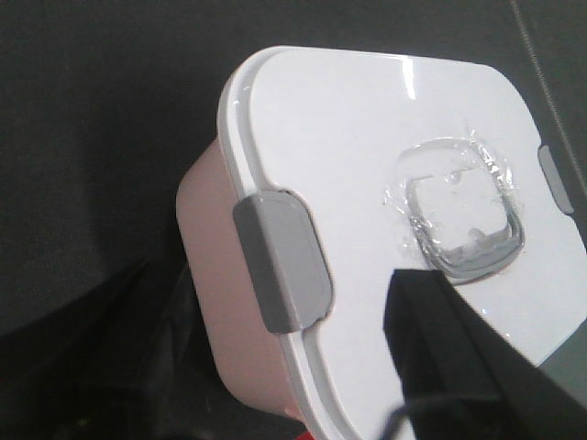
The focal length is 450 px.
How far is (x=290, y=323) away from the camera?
0.683 feet

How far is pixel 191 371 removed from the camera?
324 mm

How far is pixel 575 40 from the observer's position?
82.6 cm

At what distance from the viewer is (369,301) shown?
23.5 centimetres

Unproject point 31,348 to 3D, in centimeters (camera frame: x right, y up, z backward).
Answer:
(-4.0, -2.4, -7.3)

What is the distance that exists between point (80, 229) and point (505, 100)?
0.36m

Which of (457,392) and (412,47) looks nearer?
(457,392)

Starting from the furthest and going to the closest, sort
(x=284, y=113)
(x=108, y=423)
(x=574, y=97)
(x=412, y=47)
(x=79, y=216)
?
1. (x=574, y=97)
2. (x=412, y=47)
3. (x=79, y=216)
4. (x=284, y=113)
5. (x=108, y=423)

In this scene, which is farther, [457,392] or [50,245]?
[50,245]

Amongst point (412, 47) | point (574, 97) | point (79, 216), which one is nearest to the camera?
point (79, 216)

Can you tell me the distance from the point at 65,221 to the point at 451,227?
25.3cm

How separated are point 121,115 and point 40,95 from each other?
0.06 m

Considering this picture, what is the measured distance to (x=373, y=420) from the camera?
21.2 centimetres

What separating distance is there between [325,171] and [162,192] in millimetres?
161

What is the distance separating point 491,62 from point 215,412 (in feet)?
2.21

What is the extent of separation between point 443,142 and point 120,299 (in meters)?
0.27

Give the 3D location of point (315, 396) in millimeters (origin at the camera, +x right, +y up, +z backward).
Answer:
(16, -91, -212)

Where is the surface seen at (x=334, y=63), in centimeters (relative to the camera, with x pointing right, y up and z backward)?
(3.3, 8.7, -28.7)

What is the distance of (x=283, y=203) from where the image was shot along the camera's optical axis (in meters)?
0.23

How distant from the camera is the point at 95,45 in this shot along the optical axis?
0.36 meters

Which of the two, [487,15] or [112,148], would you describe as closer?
[112,148]

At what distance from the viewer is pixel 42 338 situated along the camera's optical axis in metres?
0.08

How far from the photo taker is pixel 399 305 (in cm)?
10.1
